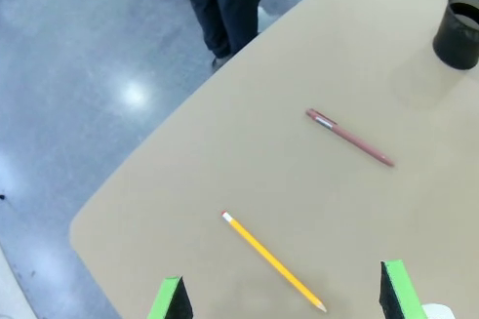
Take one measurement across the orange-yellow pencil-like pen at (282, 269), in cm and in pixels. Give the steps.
Actual span ~ 18.2 cm
Edges: (222, 212), (326, 311)
Span in pixels = sqrt((326 - 222)**2 + (311 - 212)**2) = 144 px
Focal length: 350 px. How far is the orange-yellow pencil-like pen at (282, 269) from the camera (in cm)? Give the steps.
Depth = focal length * actual span / span in pixels = 350 * 18.2 / 144 = 44.2 cm
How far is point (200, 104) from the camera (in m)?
0.517
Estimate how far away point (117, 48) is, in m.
1.780
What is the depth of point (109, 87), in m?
1.698
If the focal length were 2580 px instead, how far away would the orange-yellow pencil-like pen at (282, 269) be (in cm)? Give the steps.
Depth = focal length * actual span / span in pixels = 2580 * 18.2 / 144 = 326.1 cm
